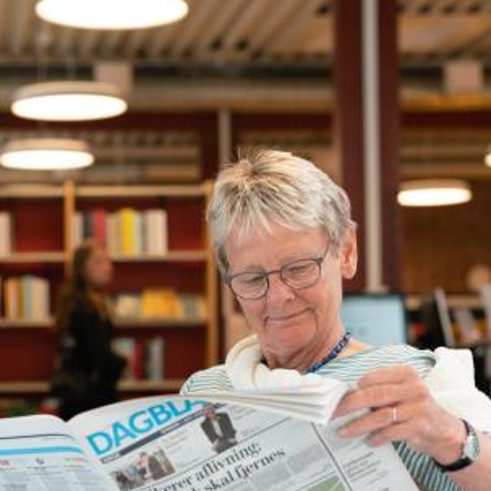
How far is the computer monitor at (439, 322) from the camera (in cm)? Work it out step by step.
Endpoints: (436, 289), (445, 347)
Physical size ~ 30.3 cm
Apparent size = sqrt((445 - 436)**2 + (347 - 289)**2) = 59 px
Focal length ~ 1390 px
Depth = focal length * physical size / apparent size = 1390 * 30.3 / 59 = 713.8 cm
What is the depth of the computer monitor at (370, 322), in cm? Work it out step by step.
Endpoints: (342, 319), (406, 319)
Physical size ~ 28.6 cm
Apparent size = 406 - 342 = 64 px
Depth = focal length * physical size / apparent size = 1390 * 28.6 / 64 = 621.2 cm
